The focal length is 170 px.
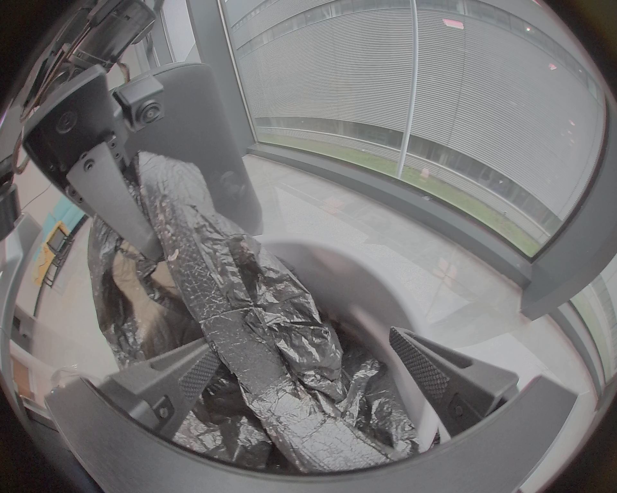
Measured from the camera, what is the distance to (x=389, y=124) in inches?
15.97

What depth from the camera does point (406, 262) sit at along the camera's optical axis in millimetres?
383

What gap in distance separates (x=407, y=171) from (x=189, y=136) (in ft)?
1.911

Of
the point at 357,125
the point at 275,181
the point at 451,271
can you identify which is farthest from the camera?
the point at 275,181

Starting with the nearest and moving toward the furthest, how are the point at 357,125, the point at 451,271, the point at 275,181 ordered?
the point at 451,271
the point at 357,125
the point at 275,181

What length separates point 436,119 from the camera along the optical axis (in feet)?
0.987

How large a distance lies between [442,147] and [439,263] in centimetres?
32.4

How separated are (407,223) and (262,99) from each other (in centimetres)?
88.1

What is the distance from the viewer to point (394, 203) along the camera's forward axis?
0.483 m

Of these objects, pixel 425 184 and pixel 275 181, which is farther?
pixel 275 181

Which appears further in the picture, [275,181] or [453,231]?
[275,181]

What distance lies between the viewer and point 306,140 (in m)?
0.679

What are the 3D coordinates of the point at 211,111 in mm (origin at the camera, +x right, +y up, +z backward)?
(-170, 237, -214)

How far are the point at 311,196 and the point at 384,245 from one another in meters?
0.303

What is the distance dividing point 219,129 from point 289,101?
0.536 metres

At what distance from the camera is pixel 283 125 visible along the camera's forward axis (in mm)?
695

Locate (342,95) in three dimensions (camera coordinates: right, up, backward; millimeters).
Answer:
(114, 505, -430)

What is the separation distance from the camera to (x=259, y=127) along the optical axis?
0.809m

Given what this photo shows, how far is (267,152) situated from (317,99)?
40.3cm

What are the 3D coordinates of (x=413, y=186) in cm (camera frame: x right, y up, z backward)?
(34.4, 20.0, -47.6)

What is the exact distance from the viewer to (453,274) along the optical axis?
0.340 metres

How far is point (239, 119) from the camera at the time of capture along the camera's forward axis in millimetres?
769
